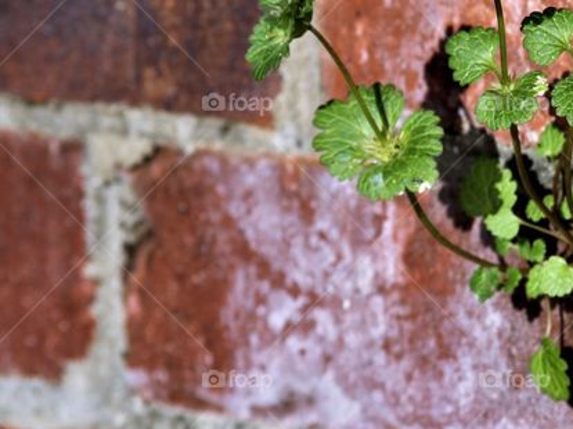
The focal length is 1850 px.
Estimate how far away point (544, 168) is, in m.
0.392
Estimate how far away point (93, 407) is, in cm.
44.6
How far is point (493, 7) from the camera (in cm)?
39.5
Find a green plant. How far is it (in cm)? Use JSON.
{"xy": [512, 98], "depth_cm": 36.3}
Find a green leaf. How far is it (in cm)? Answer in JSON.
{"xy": [375, 148], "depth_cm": 38.0}
